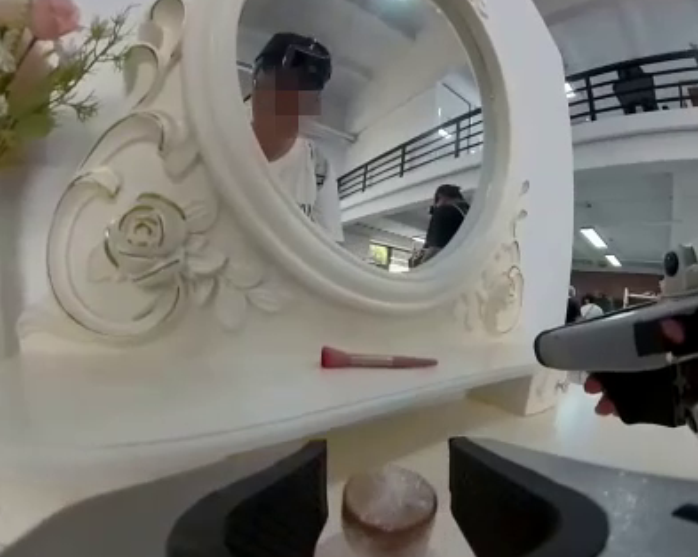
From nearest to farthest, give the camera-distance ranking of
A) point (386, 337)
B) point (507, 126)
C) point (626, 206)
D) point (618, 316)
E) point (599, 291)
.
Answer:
1. point (618, 316)
2. point (386, 337)
3. point (507, 126)
4. point (626, 206)
5. point (599, 291)

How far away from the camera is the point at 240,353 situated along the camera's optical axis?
23.7 cm

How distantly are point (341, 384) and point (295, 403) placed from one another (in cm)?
4.7

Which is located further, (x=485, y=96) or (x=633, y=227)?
(x=633, y=227)

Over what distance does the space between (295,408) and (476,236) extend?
1.258 ft

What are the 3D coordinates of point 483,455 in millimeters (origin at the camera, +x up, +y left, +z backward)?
(-55, -41, -65)

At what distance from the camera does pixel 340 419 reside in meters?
0.158

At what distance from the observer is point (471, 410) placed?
13.69 inches

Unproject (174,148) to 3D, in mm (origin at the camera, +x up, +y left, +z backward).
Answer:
(111, 147, -202)

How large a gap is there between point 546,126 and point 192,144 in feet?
2.650

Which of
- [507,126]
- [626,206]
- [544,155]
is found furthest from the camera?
[626,206]

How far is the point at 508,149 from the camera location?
0.433m

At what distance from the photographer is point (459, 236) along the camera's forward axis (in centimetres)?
42.8

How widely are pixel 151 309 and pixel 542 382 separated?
1.606 feet

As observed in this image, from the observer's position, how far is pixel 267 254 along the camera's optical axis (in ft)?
0.804

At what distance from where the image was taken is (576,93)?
2114 millimetres

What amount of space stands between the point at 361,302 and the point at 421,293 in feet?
0.292

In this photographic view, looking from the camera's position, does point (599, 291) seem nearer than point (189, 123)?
No

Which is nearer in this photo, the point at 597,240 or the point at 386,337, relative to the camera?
the point at 386,337

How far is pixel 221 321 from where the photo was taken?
0.759 ft

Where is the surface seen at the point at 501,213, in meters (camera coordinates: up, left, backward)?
(0.120, -0.261, -0.420)

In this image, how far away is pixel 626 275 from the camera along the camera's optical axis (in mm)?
3439

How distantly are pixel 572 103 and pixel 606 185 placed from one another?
3.351ft
